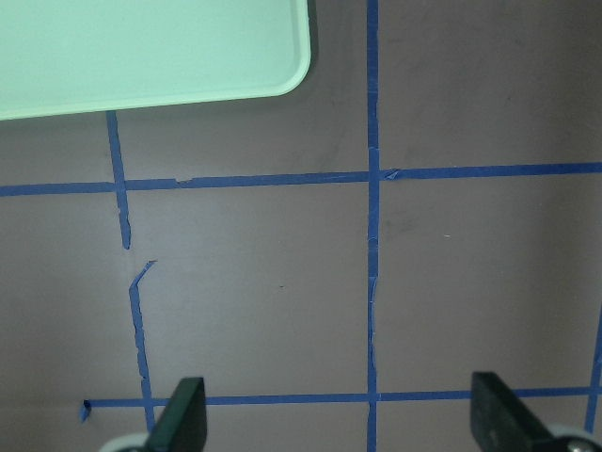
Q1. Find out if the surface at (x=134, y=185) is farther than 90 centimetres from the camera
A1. No

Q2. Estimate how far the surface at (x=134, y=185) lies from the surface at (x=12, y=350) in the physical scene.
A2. 23.3 centimetres

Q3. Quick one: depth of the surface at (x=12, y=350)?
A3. 46.7 centimetres

